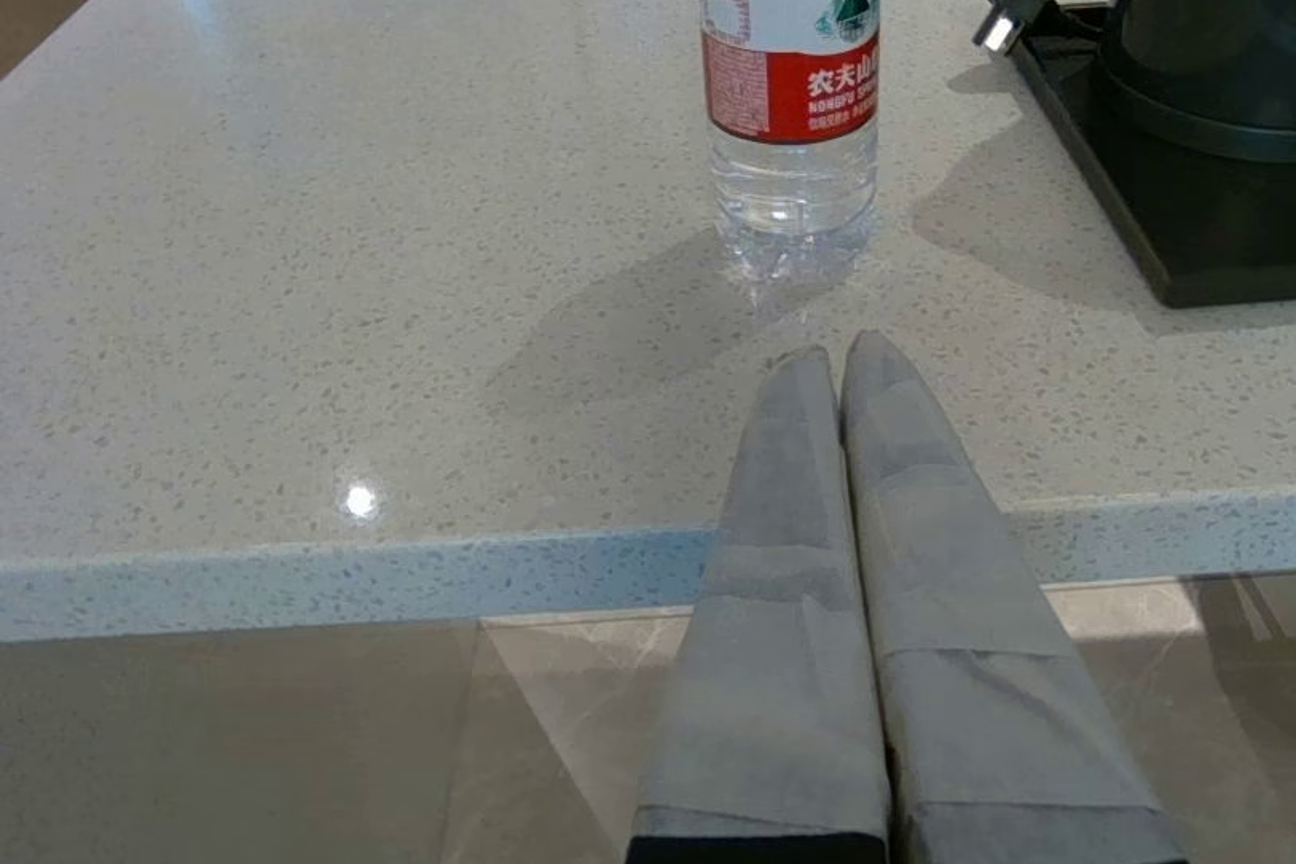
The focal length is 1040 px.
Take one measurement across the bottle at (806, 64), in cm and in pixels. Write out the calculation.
Actual size ≈ 6.0 cm
Opposite edges: (703, 64), (877, 64)
Apparent size = 877 − 703 = 174 px
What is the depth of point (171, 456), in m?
0.354
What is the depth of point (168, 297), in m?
0.421
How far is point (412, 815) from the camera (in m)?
1.108
